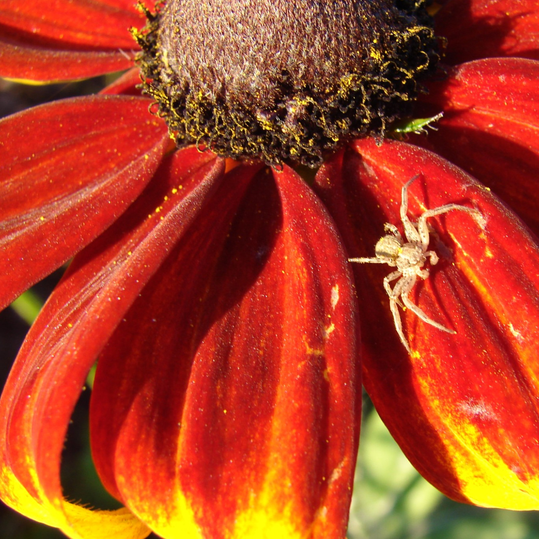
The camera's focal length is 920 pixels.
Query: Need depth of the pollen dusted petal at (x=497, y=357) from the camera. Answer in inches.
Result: approximately 2.7 in
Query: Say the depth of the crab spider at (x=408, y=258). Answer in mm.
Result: approximately 69 mm
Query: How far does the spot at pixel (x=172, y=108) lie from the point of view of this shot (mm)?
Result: approximately 79 mm
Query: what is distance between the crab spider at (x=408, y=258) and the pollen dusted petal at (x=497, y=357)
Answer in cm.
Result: approximately 1.0 cm
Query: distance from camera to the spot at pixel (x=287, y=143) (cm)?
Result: approximately 7.6 cm
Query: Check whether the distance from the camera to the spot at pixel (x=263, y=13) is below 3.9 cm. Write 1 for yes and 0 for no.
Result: 0
